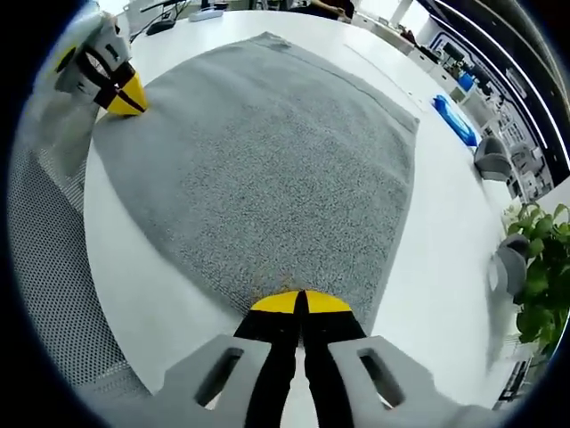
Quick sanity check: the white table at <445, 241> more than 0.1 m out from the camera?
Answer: Yes
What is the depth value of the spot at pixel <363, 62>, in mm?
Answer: ~323 mm
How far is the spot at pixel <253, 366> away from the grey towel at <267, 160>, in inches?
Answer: ~5.5 in
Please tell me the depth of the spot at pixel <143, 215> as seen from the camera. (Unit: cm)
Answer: ~10.9 cm
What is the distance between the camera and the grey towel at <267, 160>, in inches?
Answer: ~5.9 in
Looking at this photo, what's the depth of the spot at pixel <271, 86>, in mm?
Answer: ~190 mm
